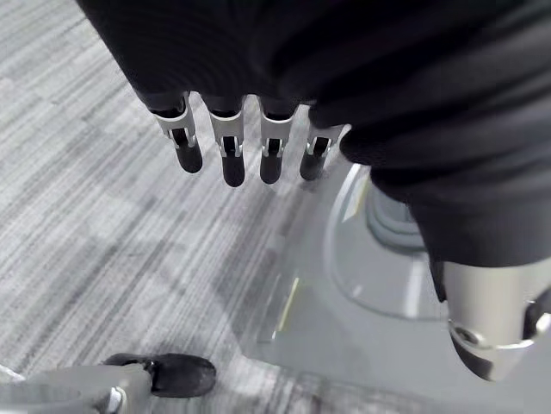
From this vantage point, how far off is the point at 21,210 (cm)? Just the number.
48.3
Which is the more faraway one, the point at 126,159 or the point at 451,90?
point at 126,159
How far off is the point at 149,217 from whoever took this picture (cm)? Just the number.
53.8
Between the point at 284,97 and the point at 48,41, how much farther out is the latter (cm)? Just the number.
56.0
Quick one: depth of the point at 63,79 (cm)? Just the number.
59.9
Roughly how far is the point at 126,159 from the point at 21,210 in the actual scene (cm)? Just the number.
20.2
